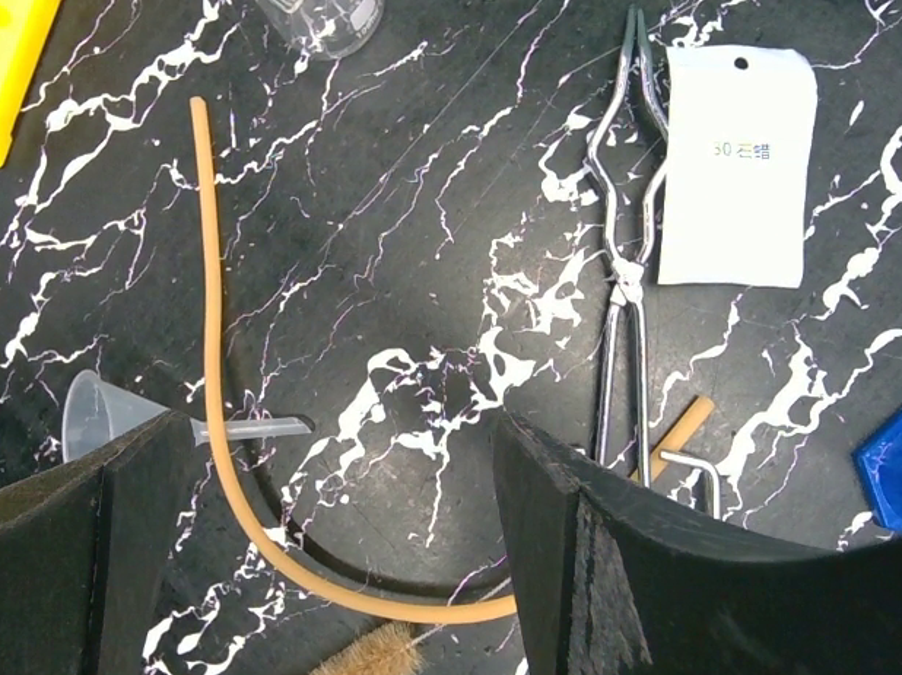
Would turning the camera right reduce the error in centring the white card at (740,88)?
yes
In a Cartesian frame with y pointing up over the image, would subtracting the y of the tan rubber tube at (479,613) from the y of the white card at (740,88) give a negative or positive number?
positive
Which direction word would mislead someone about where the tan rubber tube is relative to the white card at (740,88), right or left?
right
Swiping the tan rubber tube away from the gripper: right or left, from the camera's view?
right
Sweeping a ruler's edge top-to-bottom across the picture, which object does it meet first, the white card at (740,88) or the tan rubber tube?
the white card
